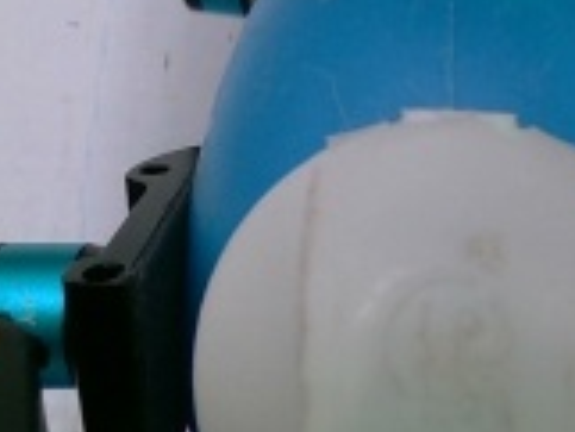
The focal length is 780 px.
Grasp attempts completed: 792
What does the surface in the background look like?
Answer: A plain, pale whitish surface
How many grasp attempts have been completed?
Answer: 792 grasp attempts
What is the true 3D distance from the point at (x=183, y=58) to the white cap at pixel (x=455, y=351)? Report lengths in millimetres. No need to be exact. Answer in a sentence.
Answer: Between the point at (x=183, y=58) and the white cap at pixel (x=455, y=351), the distance is 251 mm.
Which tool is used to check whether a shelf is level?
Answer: A spirit level
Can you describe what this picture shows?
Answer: A close-up of a rounded blue object with a large round white part on it, next to a black bracket-like piece and a shiny teal part on the left.
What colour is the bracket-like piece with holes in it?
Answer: Black
